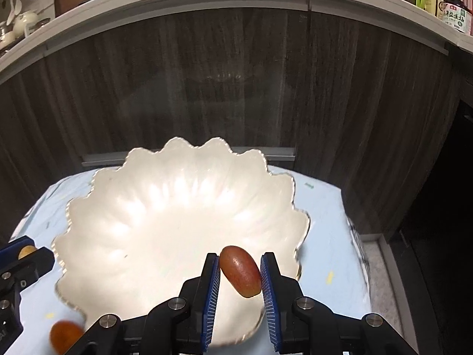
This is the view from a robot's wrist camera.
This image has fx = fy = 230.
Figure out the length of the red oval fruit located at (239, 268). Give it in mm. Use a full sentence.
At full length, the red oval fruit located at (239, 268) measures close to 30 millimetres.

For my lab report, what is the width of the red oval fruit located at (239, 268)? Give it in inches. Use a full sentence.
The true width of the red oval fruit located at (239, 268) is 0.6 inches.

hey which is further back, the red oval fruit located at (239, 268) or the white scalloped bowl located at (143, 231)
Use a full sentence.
Out of the red oval fruit located at (239, 268) and the white scalloped bowl located at (143, 231), the one further from the camera is the white scalloped bowl.

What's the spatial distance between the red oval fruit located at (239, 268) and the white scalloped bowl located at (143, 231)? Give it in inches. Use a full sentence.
Taking depth into account, the red oval fruit located at (239, 268) and the white scalloped bowl located at (143, 231) are 8.7 inches apart.

